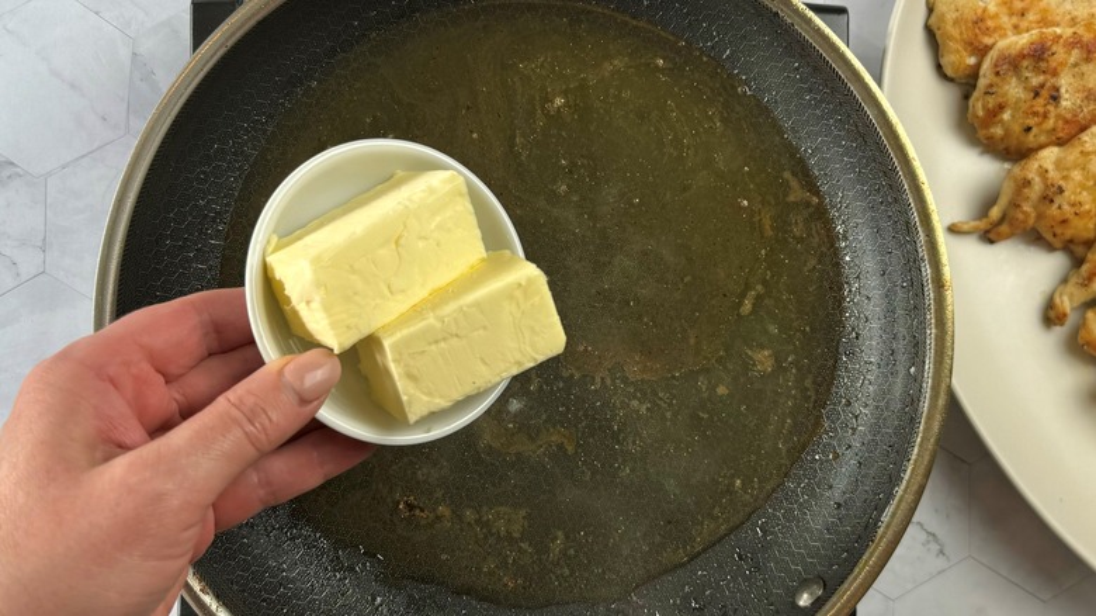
Q1. Estimate the extra distance from the camera to point (578, 246) compared with the butter block at (375, 256). Roughly is fine.
A1. 7cm

Q2. Distance between the small white bowl at (312, 204) and the butter block at (375, 256) please
Roughly is fine.
A2. 4cm

Q3. Find which of the small white bowl at (312, 204) and point (1071, 501) lies farther from the camera.
A3. point (1071, 501)

Q4. distance from camera to point (589, 142)? Roughly is fine.
A4. 36cm

Q5. the depth at point (1033, 418)? Roughly is fine.
A5. 38cm

